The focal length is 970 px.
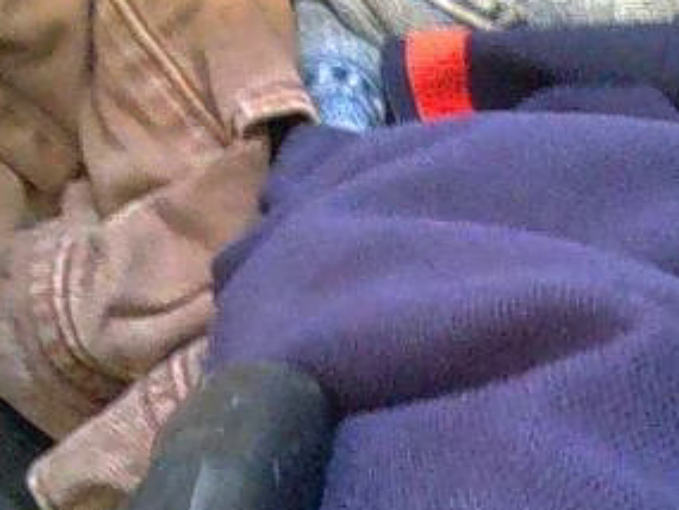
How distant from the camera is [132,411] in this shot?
0.189m

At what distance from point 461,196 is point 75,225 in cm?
10.5

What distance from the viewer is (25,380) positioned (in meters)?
0.201

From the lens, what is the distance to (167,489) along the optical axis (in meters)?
0.077

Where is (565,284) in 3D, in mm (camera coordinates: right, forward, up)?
(23, 96, -3)

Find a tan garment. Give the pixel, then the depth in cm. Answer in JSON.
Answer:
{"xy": [89, 172], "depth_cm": 22.1}

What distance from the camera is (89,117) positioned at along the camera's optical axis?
21.5cm

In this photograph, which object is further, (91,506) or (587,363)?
(91,506)

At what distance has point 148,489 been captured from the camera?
0.078 metres

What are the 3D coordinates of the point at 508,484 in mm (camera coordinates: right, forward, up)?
(14, 81, -20)

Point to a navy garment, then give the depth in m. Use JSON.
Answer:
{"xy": [615, 461], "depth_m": 0.079}

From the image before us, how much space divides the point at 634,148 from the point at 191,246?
9.6 centimetres

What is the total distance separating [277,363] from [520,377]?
0.084 feet

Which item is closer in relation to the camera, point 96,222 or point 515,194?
point 515,194

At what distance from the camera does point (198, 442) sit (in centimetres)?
8.4

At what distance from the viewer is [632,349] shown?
0.086 m

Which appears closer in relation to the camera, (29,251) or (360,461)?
(360,461)

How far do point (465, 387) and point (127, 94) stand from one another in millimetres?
135

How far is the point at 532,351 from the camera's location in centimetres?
9.4
